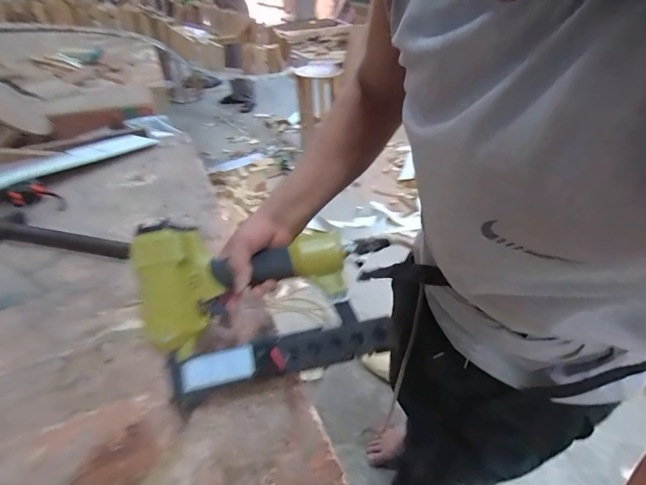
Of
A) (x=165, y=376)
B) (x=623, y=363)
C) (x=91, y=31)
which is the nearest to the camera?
(x=623, y=363)

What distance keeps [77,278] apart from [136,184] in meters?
0.304

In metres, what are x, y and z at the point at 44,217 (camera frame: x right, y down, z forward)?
(-0.566, -0.051, 0.670)

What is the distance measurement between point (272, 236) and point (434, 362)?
0.300 meters

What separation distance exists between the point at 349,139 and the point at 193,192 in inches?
18.10

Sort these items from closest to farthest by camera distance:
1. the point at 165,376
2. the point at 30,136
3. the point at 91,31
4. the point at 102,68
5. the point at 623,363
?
1. the point at 623,363
2. the point at 165,376
3. the point at 30,136
4. the point at 102,68
5. the point at 91,31

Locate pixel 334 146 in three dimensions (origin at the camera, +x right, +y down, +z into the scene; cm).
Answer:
(1.6, -12.6, 43.4)

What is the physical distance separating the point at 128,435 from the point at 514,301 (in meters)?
0.443

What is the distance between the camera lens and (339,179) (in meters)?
0.451

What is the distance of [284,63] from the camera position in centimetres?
163.5

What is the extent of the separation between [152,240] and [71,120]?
92.5 centimetres

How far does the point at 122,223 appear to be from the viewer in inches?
25.93

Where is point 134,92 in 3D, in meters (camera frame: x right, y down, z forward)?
(-0.722, -0.575, 1.265)

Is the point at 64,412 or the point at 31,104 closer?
the point at 64,412

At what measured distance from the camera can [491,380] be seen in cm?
43.7

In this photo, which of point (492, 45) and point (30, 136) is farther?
point (30, 136)

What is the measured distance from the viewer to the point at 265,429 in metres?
0.393

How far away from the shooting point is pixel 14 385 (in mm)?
423

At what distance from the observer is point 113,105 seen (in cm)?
117.3

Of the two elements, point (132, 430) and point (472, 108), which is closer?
point (472, 108)

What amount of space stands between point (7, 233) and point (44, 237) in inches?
2.52

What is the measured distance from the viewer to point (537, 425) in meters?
0.413

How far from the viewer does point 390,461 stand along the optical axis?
37.94 inches
